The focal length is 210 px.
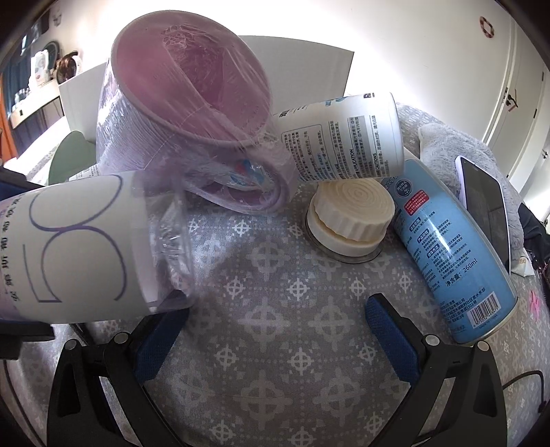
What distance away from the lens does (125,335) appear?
66mm

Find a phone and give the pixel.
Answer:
(485,203)

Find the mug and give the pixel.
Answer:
(186,113)

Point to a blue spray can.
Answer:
[450, 254]

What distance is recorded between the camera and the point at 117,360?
5.0cm

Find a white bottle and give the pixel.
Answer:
(344, 138)

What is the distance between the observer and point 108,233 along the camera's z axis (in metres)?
0.052

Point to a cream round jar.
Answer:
(351, 217)
